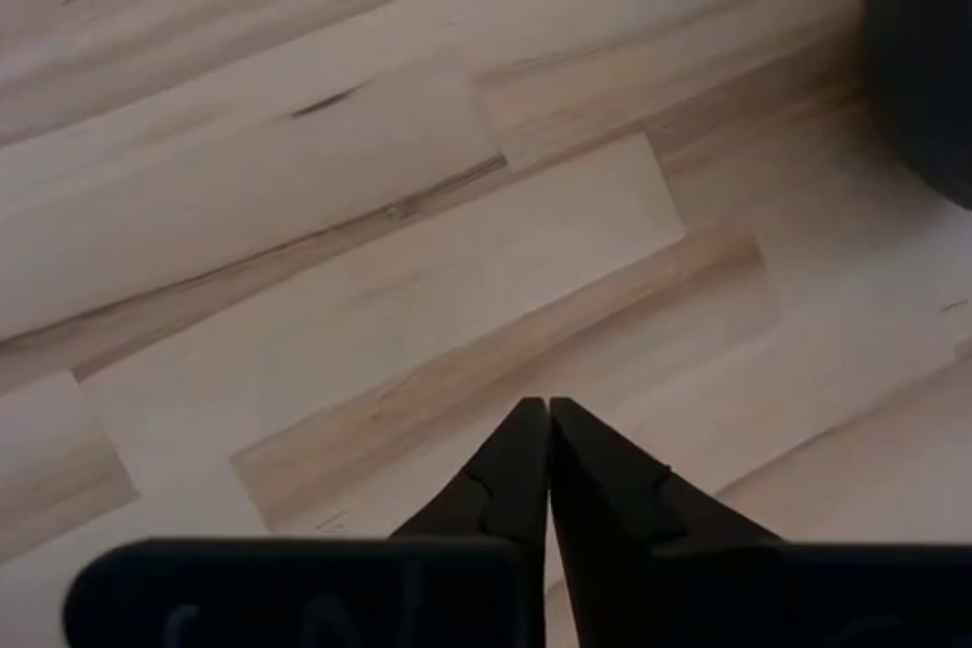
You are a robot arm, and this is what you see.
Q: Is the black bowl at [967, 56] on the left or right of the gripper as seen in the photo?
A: Right!
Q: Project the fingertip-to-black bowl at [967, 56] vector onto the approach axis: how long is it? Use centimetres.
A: Still 7.2 cm.
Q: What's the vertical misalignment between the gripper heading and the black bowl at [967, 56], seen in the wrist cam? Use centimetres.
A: Jog 7.1 cm up.
